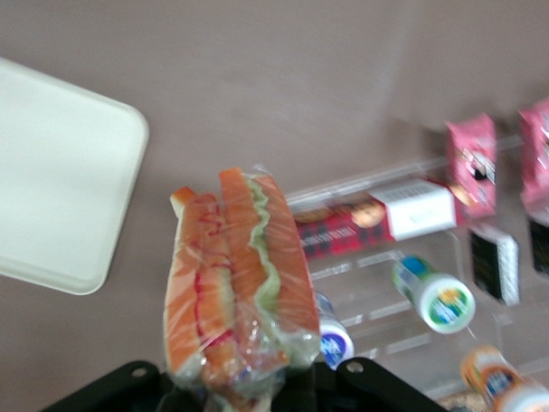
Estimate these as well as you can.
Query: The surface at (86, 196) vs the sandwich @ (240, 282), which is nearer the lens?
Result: Closer: the sandwich @ (240, 282)
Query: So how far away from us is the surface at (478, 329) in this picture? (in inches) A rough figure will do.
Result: The camera is 21in from the surface at (478, 329).
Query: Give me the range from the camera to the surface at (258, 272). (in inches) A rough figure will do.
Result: Estimated at 4in.
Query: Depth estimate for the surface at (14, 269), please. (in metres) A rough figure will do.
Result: 0.48m, roughly.
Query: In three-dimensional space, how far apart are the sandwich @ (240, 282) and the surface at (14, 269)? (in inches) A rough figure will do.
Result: Around 20in.
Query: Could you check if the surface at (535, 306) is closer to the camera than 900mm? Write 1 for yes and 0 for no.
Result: 1
